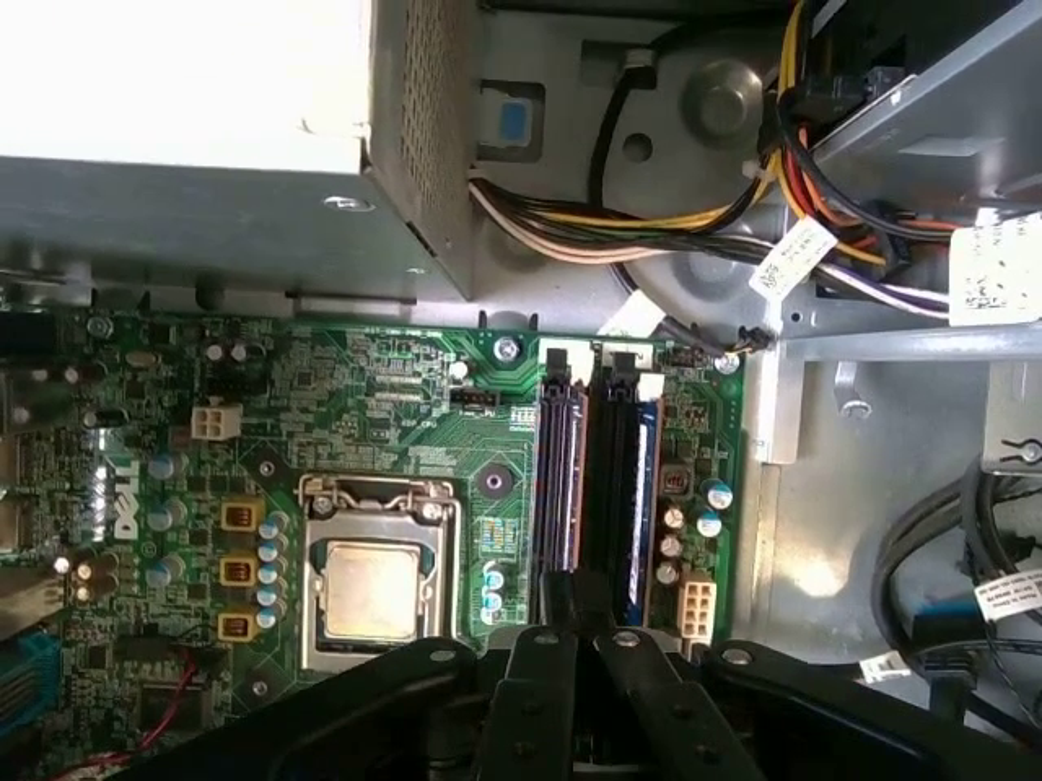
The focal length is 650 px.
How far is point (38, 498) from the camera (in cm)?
21.1
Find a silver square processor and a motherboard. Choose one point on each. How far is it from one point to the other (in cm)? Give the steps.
Silver square processor: at (370, 578), depth ≈ 20.9 cm
Motherboard: at (251, 503), depth ≈ 20.5 cm
Difference in the image plane ≈ 4.5 cm
Depth difference = 20.9 − 20.5 = 0.4 cm
Distance = √(difference in the image plane² + depth difference²) = √(4.5² + 0.4²) = 4.5 cm
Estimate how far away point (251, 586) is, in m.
0.213
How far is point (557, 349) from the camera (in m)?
0.193
